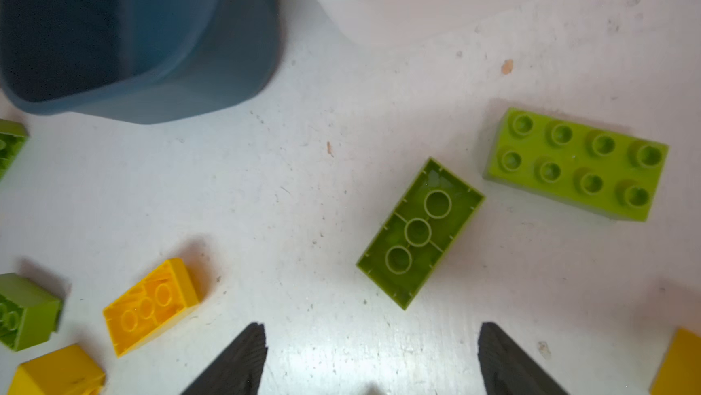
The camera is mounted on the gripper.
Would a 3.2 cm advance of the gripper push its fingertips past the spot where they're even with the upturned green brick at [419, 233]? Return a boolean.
False

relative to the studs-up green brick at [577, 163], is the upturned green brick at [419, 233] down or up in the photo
Down

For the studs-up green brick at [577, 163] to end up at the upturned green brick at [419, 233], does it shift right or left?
Left

